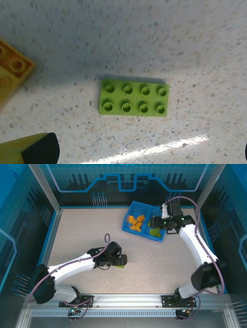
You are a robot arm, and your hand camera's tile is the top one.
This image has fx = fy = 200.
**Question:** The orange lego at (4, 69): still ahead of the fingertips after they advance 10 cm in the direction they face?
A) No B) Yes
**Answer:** A)

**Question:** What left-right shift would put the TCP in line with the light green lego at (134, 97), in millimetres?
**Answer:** 16 mm left

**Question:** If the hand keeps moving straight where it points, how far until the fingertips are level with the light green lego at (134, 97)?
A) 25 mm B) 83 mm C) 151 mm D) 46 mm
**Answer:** B)

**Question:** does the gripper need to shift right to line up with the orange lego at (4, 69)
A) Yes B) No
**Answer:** B)

